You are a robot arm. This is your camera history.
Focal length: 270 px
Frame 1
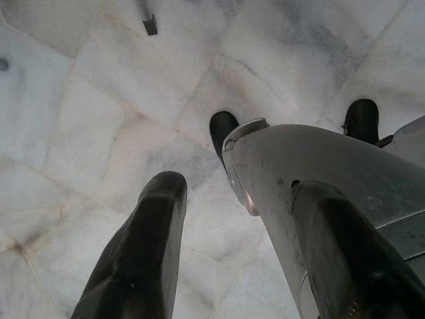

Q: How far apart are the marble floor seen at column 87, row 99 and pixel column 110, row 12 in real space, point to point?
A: 7.8 inches
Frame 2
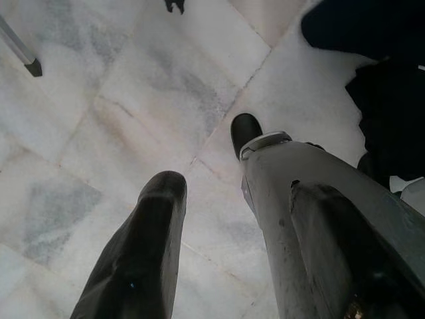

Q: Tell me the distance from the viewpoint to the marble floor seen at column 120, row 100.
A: 24.3 inches
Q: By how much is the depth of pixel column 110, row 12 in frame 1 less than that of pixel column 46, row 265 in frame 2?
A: 3.9 inches
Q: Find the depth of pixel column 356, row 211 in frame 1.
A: 2.9 inches
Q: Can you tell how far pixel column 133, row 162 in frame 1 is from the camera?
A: 25.4 inches
